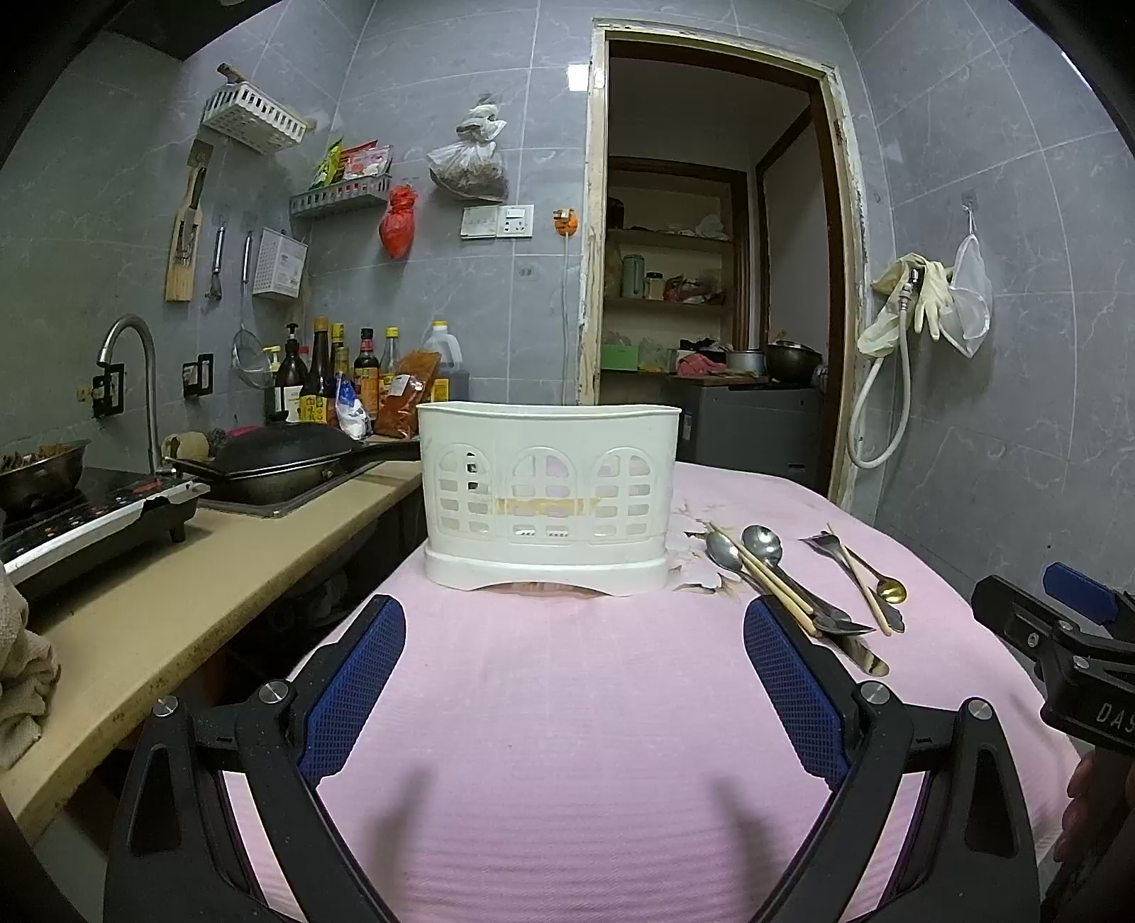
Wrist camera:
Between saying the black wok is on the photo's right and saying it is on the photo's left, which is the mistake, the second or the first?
the first
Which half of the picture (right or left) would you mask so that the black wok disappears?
left
